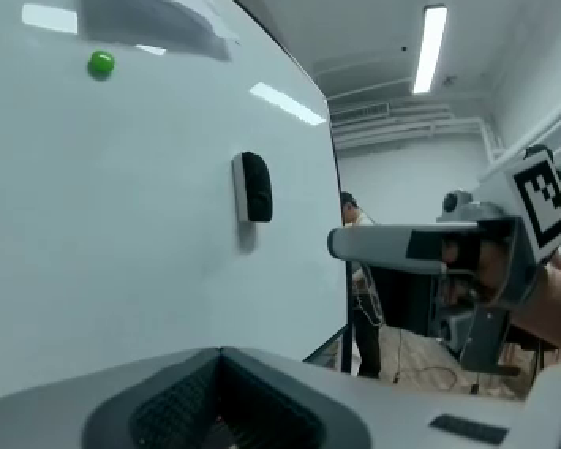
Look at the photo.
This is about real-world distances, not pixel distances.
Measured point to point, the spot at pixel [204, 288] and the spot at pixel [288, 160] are 370 mm apart.
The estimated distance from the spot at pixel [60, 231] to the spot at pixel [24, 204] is 40 mm.
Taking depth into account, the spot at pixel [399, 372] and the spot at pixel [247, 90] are 2443 mm apart.
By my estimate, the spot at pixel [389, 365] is 2053 mm from the camera.
